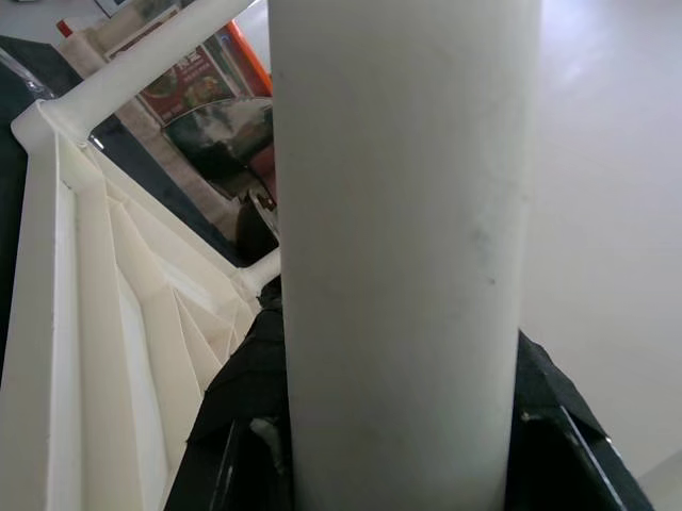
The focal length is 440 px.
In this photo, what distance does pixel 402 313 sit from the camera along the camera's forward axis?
0.172ft

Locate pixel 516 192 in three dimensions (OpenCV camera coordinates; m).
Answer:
(0.022, -0.008, 0.055)

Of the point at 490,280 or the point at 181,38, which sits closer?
the point at 490,280

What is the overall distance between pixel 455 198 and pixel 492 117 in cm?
1.1

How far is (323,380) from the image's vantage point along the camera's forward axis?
0.056 meters

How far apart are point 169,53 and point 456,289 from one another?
0.487 m

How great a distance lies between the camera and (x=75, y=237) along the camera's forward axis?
1.056ft

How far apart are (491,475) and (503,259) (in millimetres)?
30

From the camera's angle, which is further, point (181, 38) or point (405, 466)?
point (181, 38)

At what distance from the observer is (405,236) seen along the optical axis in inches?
2.03

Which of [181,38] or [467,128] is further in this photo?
[181,38]

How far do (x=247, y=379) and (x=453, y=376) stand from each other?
0.031 m

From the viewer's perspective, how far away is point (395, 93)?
0.051 meters

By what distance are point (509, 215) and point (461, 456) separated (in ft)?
0.103

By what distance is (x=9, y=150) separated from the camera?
358mm

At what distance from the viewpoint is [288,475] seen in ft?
0.198

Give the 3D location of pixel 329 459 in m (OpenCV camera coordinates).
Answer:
(-0.002, 0.027, 0.057)

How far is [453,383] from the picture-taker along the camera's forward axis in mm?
54

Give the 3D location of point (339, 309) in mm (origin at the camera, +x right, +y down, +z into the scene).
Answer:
(-1, 7, 54)

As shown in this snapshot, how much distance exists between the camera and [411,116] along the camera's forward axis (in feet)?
0.166
